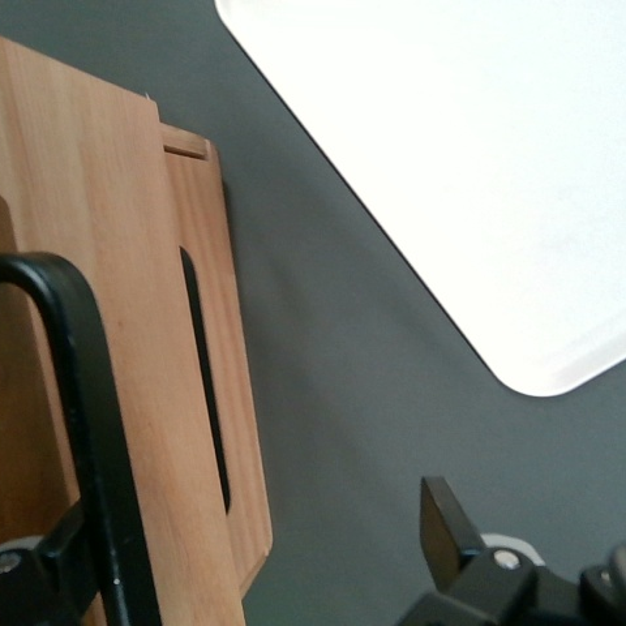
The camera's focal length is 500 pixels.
From the current fingertip position, the handle at [91, 393] is reached by moving 4.0 centimetres left, 3.9 centimetres up and 3.1 centimetres back.
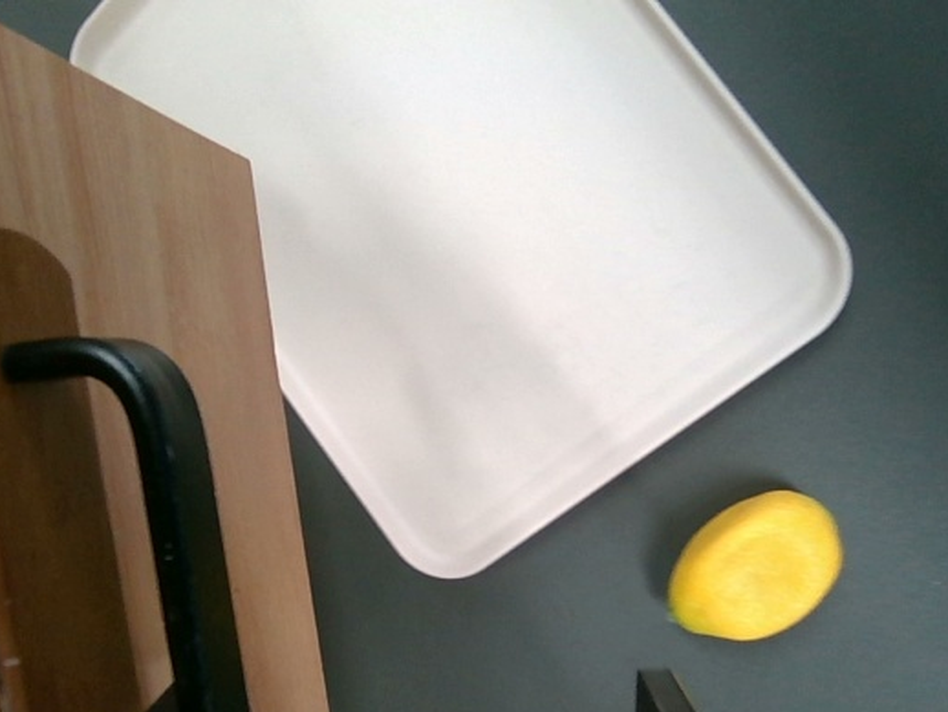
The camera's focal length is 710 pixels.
From the current fingertip position, the black handle at [182, 529] is reached by moving 3.9 centimetres left, 4.2 centimetres up and 2.8 centimetres back.
